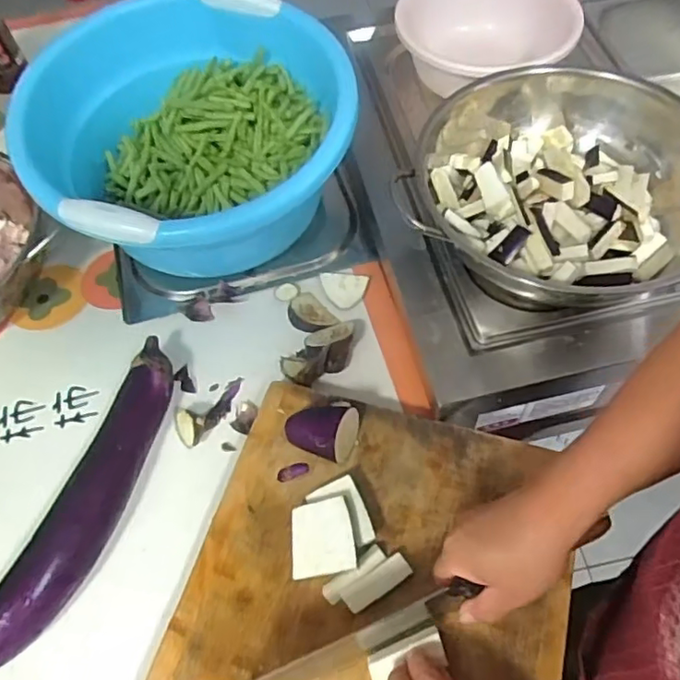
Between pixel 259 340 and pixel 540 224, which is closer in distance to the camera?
pixel 540 224

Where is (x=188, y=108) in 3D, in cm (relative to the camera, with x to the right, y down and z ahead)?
(-18.5, -28.4, 73.9)

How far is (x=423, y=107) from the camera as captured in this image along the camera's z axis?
83.0cm

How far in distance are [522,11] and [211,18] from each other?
45.8cm

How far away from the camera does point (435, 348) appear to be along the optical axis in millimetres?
601

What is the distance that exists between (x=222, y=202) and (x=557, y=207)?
15.08 inches

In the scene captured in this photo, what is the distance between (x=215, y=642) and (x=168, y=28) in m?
0.677

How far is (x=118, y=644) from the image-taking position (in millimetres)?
549

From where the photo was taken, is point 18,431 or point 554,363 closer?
point 554,363

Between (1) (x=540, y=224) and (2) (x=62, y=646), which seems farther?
(1) (x=540, y=224)

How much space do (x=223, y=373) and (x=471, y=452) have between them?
0.290 meters

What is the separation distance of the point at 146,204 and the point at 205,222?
0.191 meters

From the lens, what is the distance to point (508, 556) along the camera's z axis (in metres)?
0.389

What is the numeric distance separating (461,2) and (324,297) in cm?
48.2

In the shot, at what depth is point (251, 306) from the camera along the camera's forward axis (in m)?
0.726

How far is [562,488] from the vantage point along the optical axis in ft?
1.255

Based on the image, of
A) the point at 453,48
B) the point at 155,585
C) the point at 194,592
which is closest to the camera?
the point at 194,592

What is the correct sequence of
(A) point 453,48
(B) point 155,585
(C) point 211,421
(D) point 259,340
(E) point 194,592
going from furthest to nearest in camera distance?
1. (A) point 453,48
2. (D) point 259,340
3. (C) point 211,421
4. (B) point 155,585
5. (E) point 194,592

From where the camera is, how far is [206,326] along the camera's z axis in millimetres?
710

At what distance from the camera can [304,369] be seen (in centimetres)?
63.0

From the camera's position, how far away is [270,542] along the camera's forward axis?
0.542m

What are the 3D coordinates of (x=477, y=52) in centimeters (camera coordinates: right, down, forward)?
(21.2, -44.2, 91.2)

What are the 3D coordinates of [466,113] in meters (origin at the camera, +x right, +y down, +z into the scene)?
(0.160, -0.286, 0.747)
